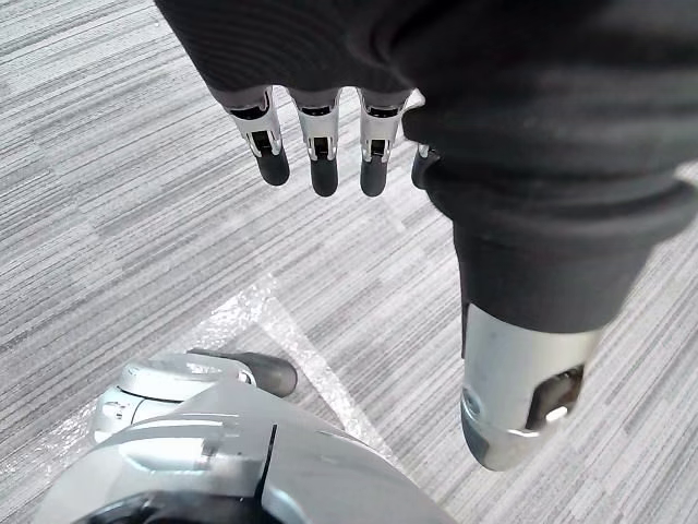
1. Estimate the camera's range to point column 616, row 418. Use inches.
~26.9 in
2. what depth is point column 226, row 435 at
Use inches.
~8.2 in
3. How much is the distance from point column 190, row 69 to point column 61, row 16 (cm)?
~25.3 cm
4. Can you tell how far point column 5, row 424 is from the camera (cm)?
~46.2 cm
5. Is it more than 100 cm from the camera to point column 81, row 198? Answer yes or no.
No
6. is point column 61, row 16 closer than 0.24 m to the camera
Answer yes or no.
No
